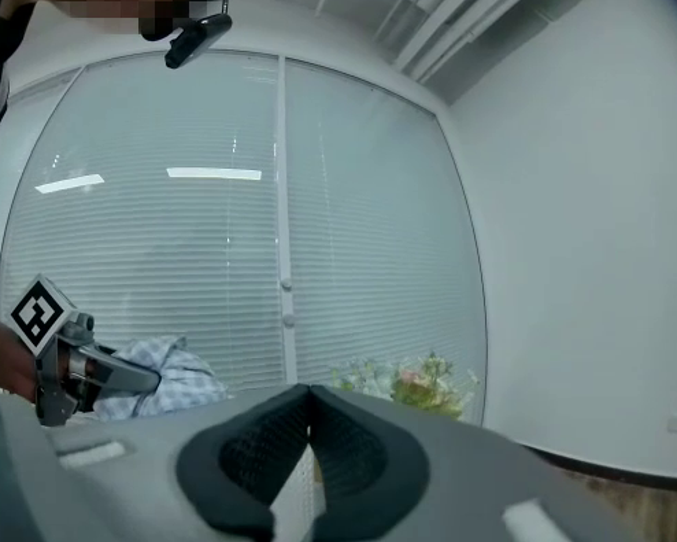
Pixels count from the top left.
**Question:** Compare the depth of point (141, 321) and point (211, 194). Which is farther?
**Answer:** Point (211, 194)

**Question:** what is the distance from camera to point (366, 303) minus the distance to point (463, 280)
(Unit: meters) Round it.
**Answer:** -0.31m

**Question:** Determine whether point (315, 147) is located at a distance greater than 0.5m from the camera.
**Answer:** Yes

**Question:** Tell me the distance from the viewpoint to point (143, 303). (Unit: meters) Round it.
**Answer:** 0.42m

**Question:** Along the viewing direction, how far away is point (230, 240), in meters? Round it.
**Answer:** 0.57m

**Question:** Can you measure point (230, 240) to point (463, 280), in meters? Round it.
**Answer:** 1.11m

